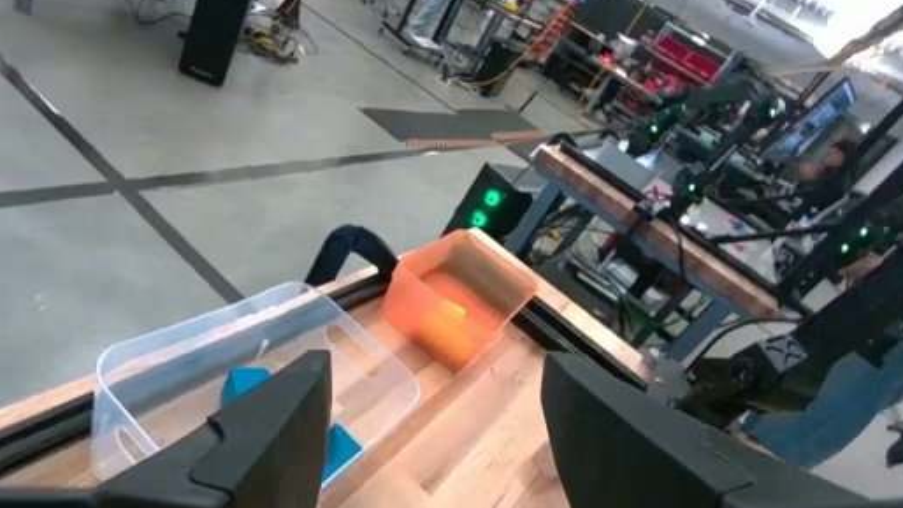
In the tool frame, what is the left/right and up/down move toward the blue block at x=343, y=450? left by 4.9 cm, down by 20.1 cm
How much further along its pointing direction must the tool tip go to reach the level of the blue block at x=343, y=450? 25.0 cm
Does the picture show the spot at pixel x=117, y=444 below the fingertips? yes
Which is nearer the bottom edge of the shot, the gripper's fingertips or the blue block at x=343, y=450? the blue block at x=343, y=450
